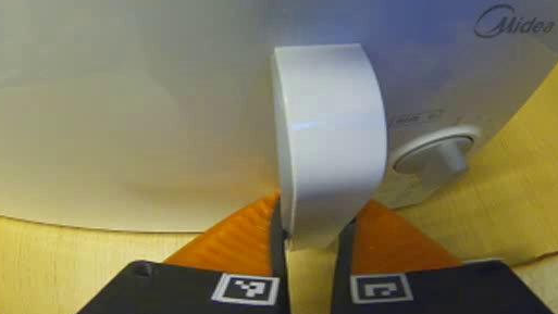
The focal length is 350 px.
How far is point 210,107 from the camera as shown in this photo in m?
0.11

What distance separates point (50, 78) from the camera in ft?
0.30

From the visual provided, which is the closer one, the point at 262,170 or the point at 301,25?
the point at 301,25

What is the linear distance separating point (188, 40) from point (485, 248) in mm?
278

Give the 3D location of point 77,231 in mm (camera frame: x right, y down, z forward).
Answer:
(-160, 79, 242)

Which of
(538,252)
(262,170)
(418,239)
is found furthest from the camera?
(538,252)

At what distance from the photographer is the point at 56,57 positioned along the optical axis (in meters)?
0.08

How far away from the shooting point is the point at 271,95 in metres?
0.10

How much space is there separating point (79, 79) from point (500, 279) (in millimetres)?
135

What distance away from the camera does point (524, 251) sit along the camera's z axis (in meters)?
0.23

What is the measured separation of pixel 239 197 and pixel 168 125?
66 mm

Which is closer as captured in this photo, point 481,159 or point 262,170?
point 262,170

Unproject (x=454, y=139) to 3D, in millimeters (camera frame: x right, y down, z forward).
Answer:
(79, -6, 144)

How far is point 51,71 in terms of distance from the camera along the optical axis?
8.8 centimetres

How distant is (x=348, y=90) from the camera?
0.268ft

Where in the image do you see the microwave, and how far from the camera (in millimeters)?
[144, 60], 87 millimeters

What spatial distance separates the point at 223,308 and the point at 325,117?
0.06 m

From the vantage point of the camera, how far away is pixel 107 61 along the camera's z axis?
0.282 feet
